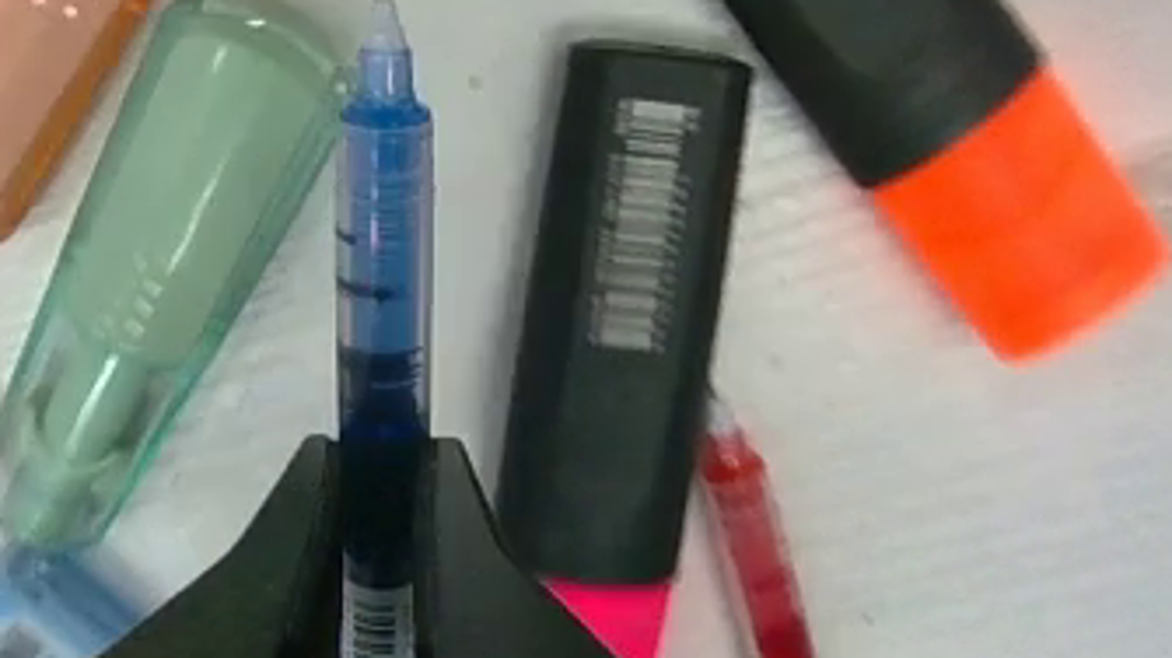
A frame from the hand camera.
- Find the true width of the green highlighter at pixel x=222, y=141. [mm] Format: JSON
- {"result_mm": 24}
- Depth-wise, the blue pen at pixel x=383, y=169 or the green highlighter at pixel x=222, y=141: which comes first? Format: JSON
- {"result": "blue pen"}
